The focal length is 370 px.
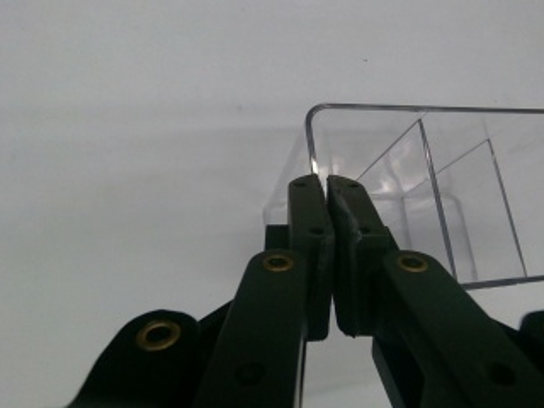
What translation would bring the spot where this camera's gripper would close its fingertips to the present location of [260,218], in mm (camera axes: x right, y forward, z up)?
(-24, 97, -2)

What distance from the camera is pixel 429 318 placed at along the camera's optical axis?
0.193ft

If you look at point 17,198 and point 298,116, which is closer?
point 17,198

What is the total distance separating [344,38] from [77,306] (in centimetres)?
23.2

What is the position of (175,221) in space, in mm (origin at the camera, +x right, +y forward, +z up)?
(-51, 201, -10)

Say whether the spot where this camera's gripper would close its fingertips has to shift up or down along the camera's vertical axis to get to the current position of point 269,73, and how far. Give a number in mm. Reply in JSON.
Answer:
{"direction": "up", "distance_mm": 91}

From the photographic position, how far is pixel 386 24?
263 mm

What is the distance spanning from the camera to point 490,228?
0.226 metres

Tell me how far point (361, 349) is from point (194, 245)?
0.105 metres

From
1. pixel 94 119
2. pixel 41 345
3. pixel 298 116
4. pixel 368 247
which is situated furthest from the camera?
pixel 298 116

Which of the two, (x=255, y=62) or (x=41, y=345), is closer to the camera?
(x=41, y=345)

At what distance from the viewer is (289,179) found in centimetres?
21.8

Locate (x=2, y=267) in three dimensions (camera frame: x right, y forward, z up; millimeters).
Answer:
(-128, 182, -30)

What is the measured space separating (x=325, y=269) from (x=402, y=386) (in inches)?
1.11

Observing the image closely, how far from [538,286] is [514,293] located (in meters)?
0.019

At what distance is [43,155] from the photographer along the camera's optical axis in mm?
202

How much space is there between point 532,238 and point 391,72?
5.75 inches

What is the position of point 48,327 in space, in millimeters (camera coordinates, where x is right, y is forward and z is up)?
(-104, 177, -57)

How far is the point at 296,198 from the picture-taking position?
3.98 inches

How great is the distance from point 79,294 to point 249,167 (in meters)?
0.109

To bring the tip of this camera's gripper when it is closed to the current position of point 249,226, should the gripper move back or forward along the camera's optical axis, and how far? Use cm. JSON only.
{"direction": "forward", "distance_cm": 9.4}

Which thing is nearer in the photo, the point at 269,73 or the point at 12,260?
the point at 12,260

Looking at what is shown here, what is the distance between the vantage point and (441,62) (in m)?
0.260

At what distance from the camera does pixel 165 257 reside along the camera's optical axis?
195 millimetres

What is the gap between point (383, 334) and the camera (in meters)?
0.077

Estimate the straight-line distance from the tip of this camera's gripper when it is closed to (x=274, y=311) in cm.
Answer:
5.3

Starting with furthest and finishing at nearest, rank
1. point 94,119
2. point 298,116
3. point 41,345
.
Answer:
1. point 298,116
2. point 94,119
3. point 41,345
